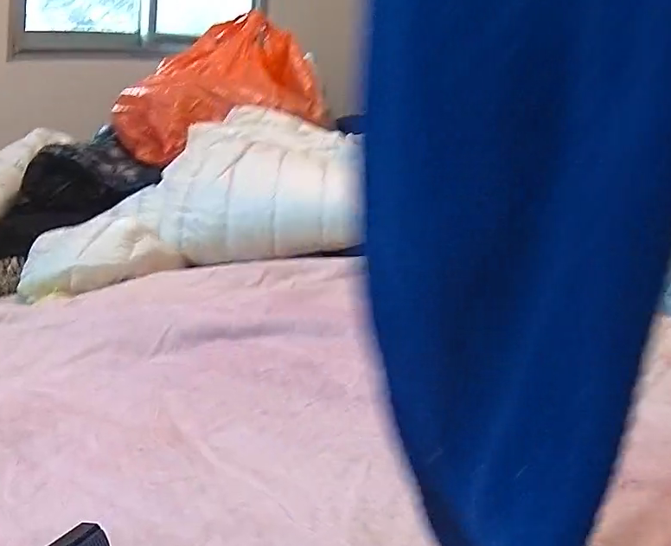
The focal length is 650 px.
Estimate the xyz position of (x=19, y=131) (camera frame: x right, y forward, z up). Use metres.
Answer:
(-1.027, 1.929, 0.497)

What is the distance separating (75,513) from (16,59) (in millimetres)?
1992

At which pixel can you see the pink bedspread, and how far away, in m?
(162, 423), 0.395 m

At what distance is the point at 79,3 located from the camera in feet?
6.54

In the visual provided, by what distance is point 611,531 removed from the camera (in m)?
0.31

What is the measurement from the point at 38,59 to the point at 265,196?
156.3 cm

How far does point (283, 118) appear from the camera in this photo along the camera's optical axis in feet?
3.24

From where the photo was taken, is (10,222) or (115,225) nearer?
(115,225)

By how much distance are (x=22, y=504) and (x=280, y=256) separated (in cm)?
53.6

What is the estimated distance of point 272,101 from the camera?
106.9 centimetres

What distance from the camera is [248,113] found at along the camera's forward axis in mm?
985

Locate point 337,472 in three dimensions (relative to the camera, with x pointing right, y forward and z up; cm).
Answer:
(0.2, 36.0, -11.4)

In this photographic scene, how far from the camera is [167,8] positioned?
2.27 meters

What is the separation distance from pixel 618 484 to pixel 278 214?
53.9cm

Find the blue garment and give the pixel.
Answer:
(525,189)

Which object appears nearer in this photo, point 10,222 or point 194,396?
point 194,396

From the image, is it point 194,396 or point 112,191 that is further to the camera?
point 112,191

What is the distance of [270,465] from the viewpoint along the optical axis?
360mm

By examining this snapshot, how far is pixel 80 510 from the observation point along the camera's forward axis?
300 mm
